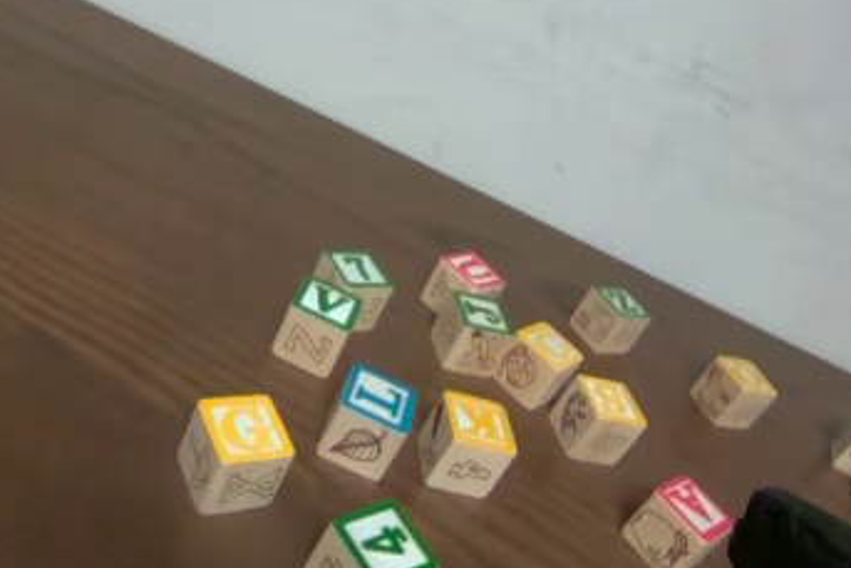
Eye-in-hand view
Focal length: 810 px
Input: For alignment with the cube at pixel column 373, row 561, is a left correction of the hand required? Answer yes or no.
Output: no
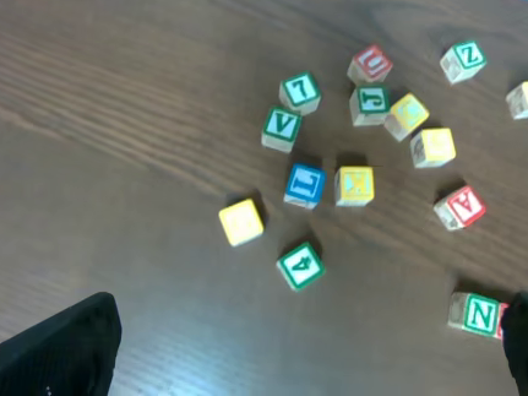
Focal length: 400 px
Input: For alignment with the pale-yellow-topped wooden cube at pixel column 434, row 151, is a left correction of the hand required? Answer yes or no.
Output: no
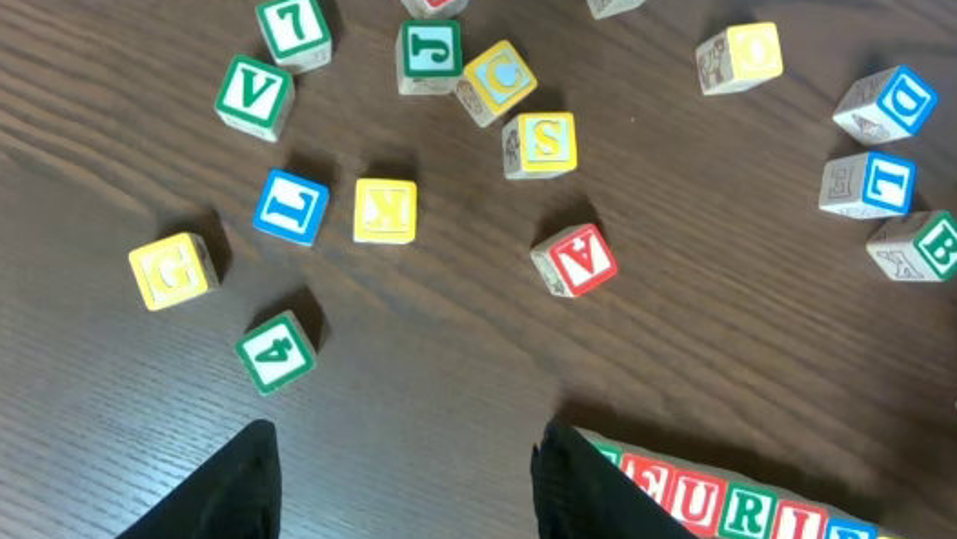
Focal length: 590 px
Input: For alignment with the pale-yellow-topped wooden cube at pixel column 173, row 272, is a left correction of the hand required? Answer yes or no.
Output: yes
